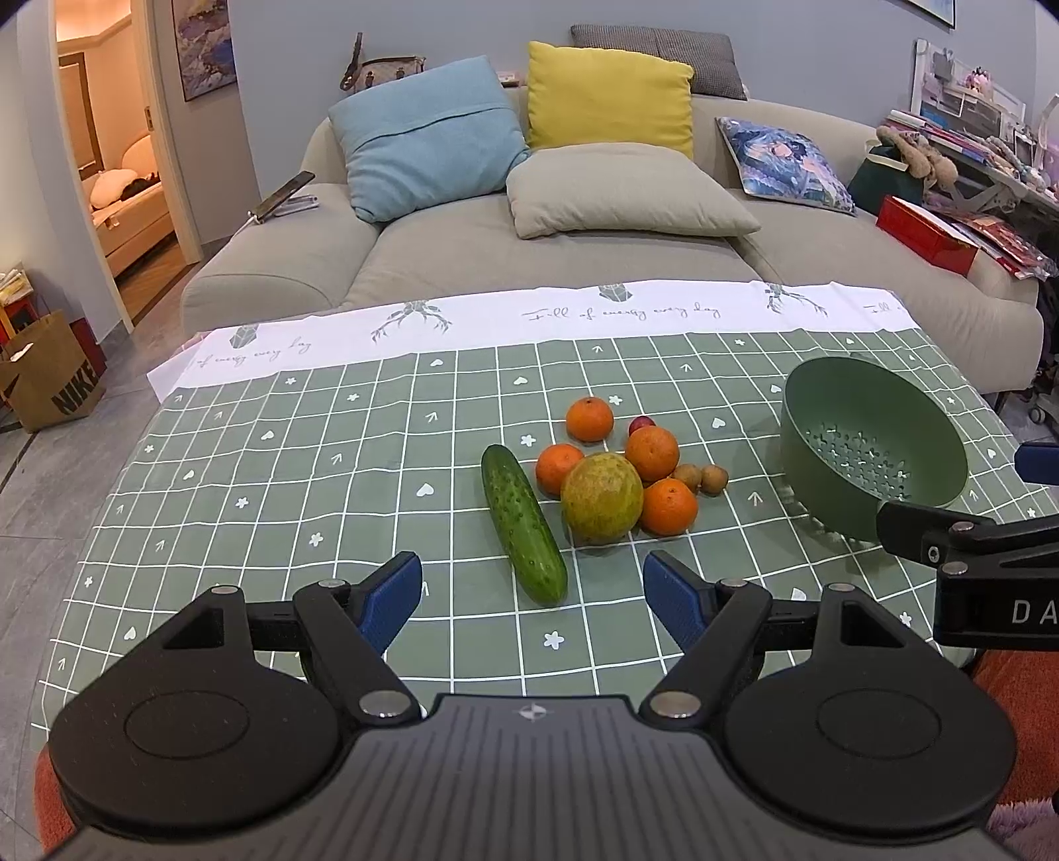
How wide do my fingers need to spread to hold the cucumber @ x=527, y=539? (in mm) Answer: About 35 mm.
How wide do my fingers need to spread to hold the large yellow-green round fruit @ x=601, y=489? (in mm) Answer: About 61 mm.
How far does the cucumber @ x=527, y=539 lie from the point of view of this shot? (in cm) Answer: About 34.8 cm.
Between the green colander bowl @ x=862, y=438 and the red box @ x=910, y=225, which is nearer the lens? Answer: The green colander bowl.
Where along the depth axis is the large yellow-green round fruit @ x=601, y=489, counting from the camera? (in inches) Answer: About 13.7 in.
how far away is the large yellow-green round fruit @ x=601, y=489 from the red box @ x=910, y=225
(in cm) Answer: About 116.3 cm.
